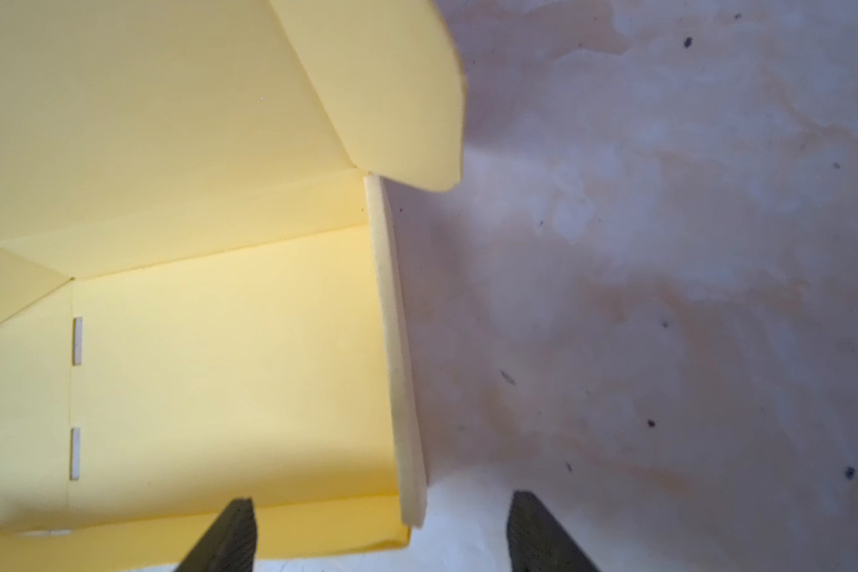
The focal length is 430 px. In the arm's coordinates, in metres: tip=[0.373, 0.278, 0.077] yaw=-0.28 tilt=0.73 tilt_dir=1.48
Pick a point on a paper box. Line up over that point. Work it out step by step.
Paper box: at (189, 372)
Where the gripper would land: (387, 499)
Gap right in the image ~ -0.088 m
Gap up in the image ~ 0.036 m
Image right, in the arm's axes = (cos(yaw), sin(yaw)) = (cos(-0.28), sin(-0.28)) = (0.961, -0.276)
Image up, in the arm's axes = (-sin(yaw), cos(yaw)) = (0.276, 0.961)
Move = gap right * image right + gap up * image up = -0.088 * (0.961, -0.276) + 0.036 * (0.276, 0.961) = (-0.075, 0.059) m
New position = tip + move = (0.373, 0.278) + (-0.075, 0.059) = (0.298, 0.337) m
Distance to move = sqrt((-0.075)**2 + 0.059**2) = 0.095 m
Already lined up (within 0.02 m)? 0.095 >= 0.02, so no
